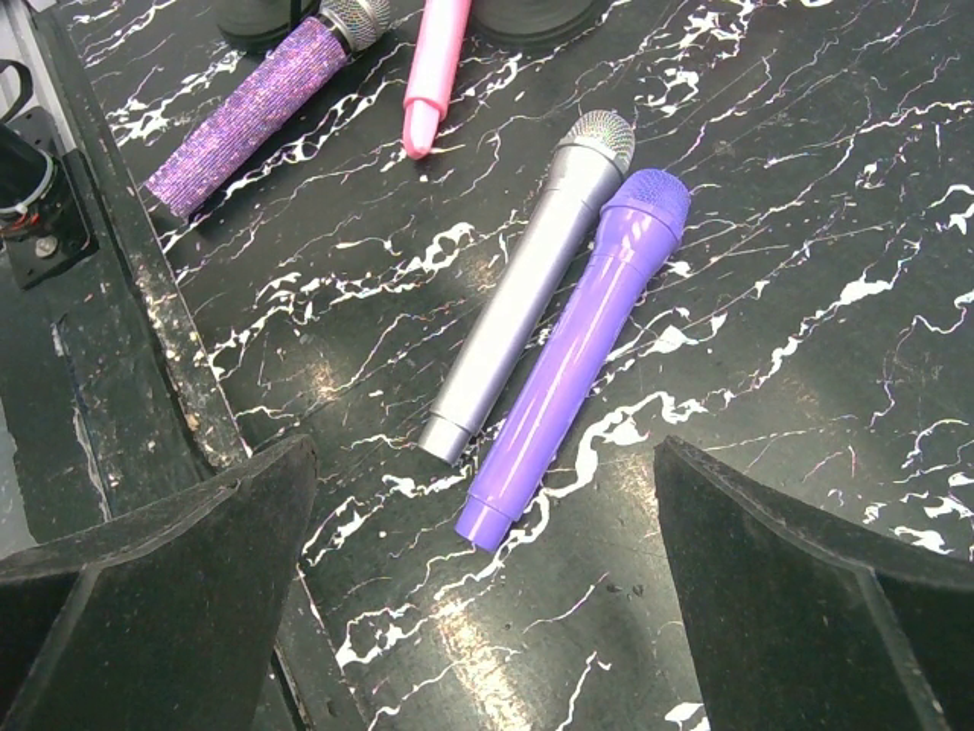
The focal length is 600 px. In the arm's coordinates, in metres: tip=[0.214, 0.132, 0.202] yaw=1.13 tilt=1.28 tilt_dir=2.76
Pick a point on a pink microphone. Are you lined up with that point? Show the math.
Pink microphone: pixel (437, 38)
Spot straight below the gripper: (554, 546)
Error right in the picture ≈ -0.066 m
Error up in the picture ≈ 0.350 m
Picture right, in the arm's axes = (cos(yaw), sin(yaw)) = (cos(1.13), sin(1.13)) = (0.427, 0.904)
Picture up, in the arm's axes = (-sin(yaw), cos(yaw)) = (-0.904, 0.427)
Move = error right × picture right + error up × picture up = -0.066 × (0.427, 0.904) + 0.350 × (-0.904, 0.427) = (-0.345, 0.090) m
Goal = tip + move = (0.214, 0.132) + (-0.345, 0.090) = (-0.131, 0.222) m
Length of the move = √((-0.345)² + 0.090²) = 0.357 m
Lined up (within 0.02 m)? 0.357 ≥ 0.02, so no
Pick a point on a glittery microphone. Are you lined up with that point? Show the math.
Glittery microphone: pixel (346, 26)
Spot straight below the gripper: (554, 546)
Error right in the picture ≈ -0.140 m
Error up in the picture ≈ 0.384 m
Picture right, in the arm's axes = (cos(yaw), sin(yaw)) = (cos(1.13), sin(1.13)) = (0.427, 0.904)
Picture up, in the arm's axes = (-sin(yaw), cos(yaw)) = (-0.904, 0.427)
Move = error right × picture right + error up × picture up = -0.140 × (0.427, 0.904) + 0.384 × (-0.904, 0.427) = (-0.407, 0.037) m
Goal = tip + move = (0.214, 0.132) + (-0.407, 0.037) = (-0.193, 0.169) m
Length of the move = √((-0.407)² + 0.037²) = 0.409 m
Lined up (within 0.02 m)? 0.409 ≥ 0.02, so no
